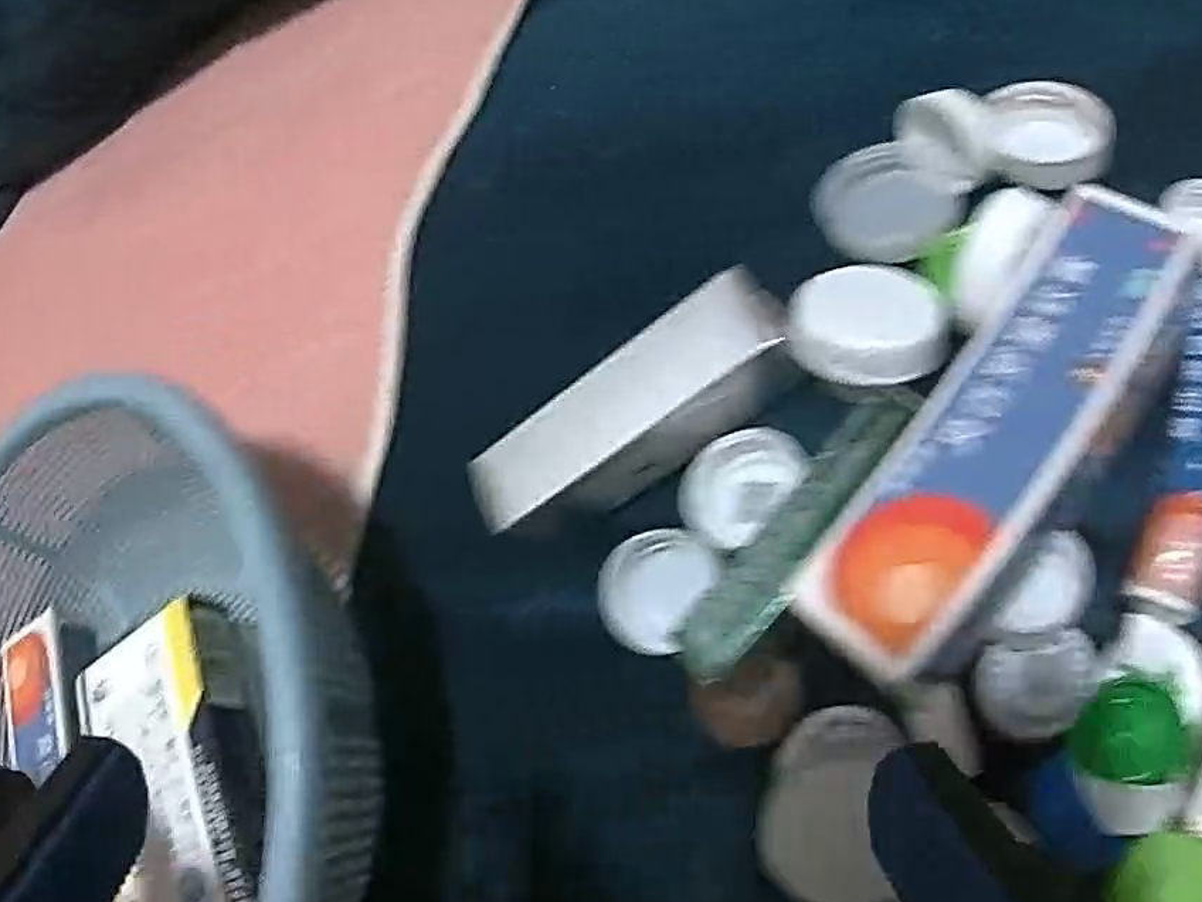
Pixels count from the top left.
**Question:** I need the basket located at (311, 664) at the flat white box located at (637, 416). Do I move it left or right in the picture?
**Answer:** right

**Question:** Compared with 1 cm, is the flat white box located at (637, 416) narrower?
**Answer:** no

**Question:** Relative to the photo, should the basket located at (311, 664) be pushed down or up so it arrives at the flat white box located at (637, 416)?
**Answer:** up

